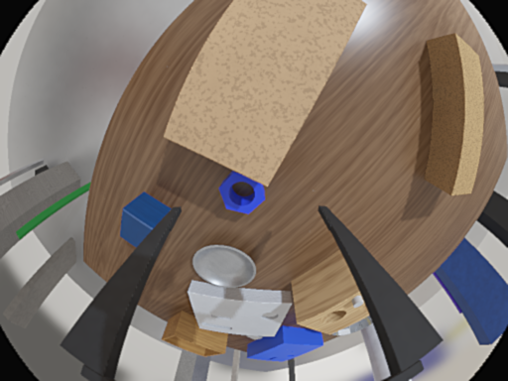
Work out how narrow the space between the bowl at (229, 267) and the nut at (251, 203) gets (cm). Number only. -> 5.3
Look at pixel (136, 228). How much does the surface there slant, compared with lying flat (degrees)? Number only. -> 0
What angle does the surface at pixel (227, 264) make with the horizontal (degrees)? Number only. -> 0
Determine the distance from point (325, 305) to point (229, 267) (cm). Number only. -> 13.6
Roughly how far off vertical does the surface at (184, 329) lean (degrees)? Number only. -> 0
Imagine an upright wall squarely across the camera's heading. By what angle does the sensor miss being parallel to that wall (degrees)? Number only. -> 67
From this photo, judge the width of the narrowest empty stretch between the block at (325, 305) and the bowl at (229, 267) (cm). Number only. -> 6.2
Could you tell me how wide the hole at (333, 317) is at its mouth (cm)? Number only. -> 3.6
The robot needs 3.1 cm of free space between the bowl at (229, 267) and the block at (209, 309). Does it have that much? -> No.
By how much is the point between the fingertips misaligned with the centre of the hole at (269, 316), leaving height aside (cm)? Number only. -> 22.9
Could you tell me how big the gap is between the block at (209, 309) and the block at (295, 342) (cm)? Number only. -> 1.4
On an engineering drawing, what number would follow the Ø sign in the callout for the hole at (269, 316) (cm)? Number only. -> 3.0
